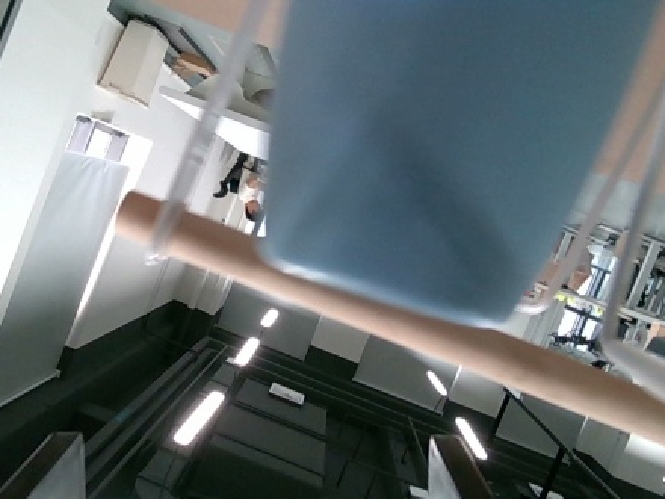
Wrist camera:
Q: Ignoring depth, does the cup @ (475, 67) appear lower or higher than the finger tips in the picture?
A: higher
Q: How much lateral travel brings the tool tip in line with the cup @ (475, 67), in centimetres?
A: 4.3 centimetres right
